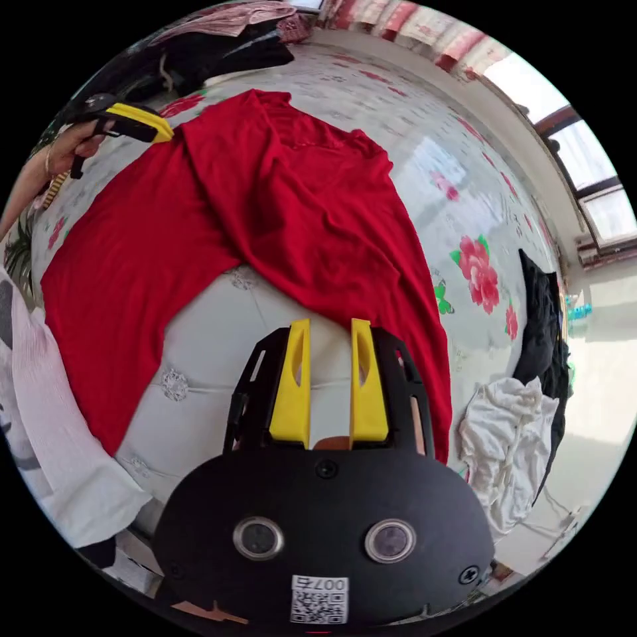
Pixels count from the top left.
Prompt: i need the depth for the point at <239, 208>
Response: Estimated at 24.1 cm.

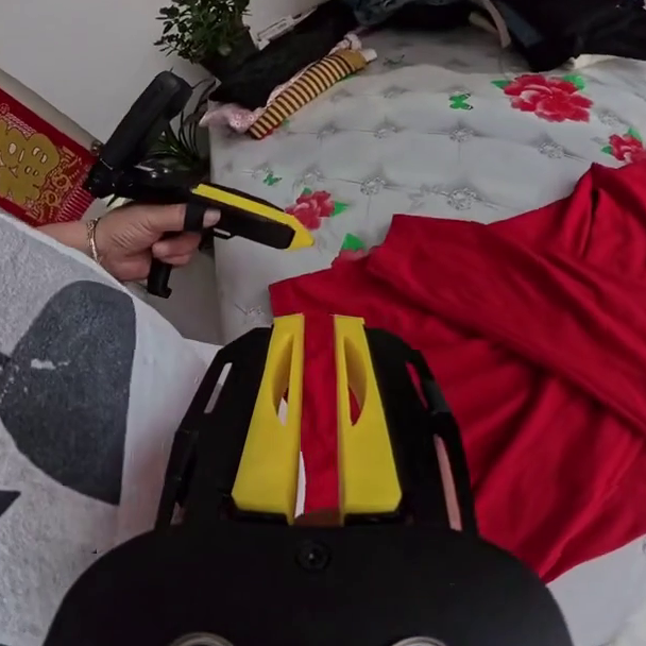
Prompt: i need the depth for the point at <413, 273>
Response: Estimated at 40.7 cm.

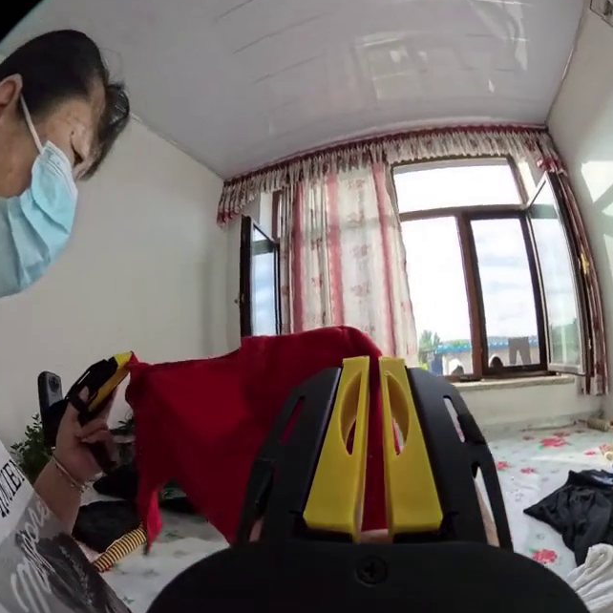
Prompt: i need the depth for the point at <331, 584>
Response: Estimated at 3.2 cm.

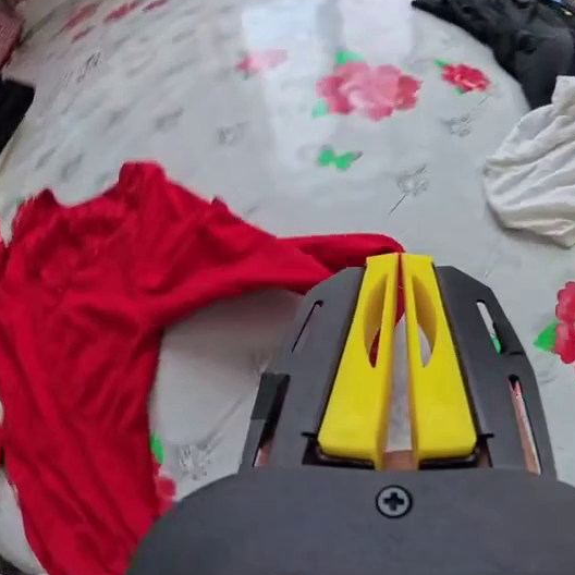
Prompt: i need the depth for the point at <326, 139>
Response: Estimated at 48.2 cm.

